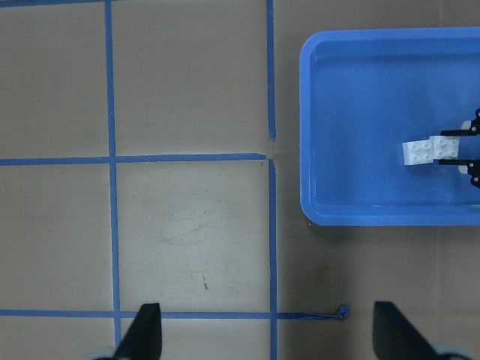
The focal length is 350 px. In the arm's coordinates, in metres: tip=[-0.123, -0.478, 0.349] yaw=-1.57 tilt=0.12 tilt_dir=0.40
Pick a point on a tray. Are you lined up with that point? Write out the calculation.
Tray: pixel (380, 89)
Where the gripper would land: (264, 219)
Gap right in the image ≈ 0.172 m
Gap up in the image ≈ 0.186 m
Image right, in the arm's axes = (cos(yaw), sin(yaw)) = (cos(-1.57), sin(-1.57)) = (0.001, -1.000)
Image up, in the arm's axes = (-sin(yaw), cos(yaw)) = (1.000, 0.001)
Move = gap right * image right + gap up * image up = 0.172 * (0.001, -1.000) + 0.186 * (1.000, 0.001) = (0.186, -0.172) m
New position = tip + move = (-0.123, -0.478) + (0.186, -0.172) = (0.063, -0.650) m
Distance to move = sqrt(0.186^2 + (-0.172)^2) = 0.253 m
Lined up (within 0.02 m)? 0.253 >= 0.02, so no
